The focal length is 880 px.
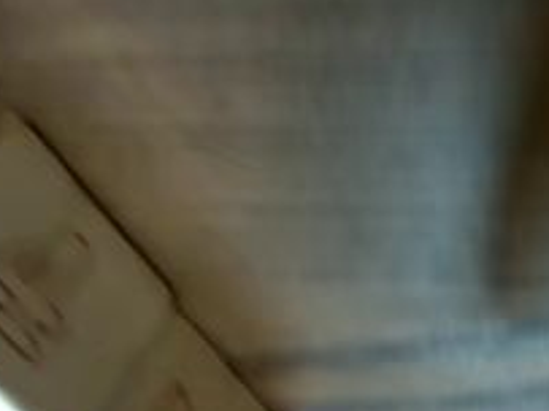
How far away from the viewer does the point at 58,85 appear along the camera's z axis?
109 mm

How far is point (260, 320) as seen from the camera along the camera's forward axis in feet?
0.39

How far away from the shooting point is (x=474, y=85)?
89 millimetres

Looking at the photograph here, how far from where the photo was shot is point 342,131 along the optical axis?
3.87 inches

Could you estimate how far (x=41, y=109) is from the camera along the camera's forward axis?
0.11 metres

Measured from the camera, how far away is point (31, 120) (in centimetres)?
11.3

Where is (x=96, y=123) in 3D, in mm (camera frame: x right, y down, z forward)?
(-20, -9, 110)

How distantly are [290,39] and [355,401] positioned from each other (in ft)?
0.17

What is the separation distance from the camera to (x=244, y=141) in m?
0.10

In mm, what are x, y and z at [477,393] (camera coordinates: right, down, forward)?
(27, 25, 113)

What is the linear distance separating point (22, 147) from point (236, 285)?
3.0 centimetres

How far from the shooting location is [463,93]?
0.09 metres

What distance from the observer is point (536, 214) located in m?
0.10

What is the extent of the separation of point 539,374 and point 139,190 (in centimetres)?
5.5

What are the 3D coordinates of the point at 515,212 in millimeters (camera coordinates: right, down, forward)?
(27, 1, 96)

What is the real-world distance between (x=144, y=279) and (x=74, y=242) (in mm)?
10
